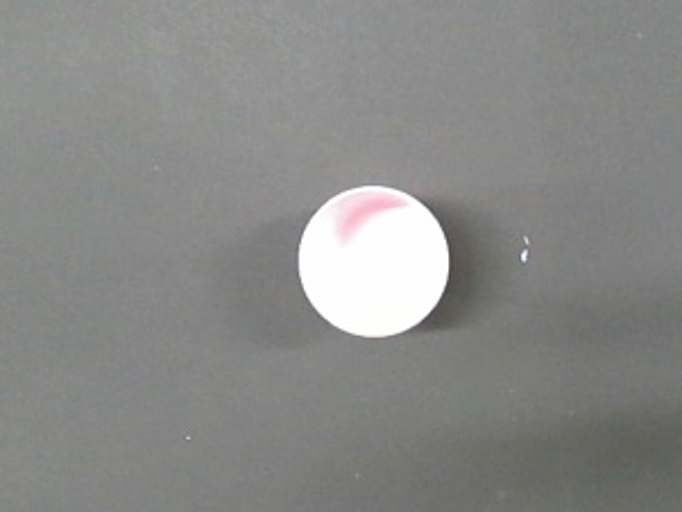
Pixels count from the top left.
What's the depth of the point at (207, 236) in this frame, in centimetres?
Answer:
It's about 53.6 centimetres away.
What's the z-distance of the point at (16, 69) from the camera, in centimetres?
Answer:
Estimated at 53.1 centimetres.
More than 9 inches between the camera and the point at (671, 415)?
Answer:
Yes
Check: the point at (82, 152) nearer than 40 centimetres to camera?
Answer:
No
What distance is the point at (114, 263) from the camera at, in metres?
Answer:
Maybe 0.544 metres.
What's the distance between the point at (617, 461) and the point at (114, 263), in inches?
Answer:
About 13.1 inches.
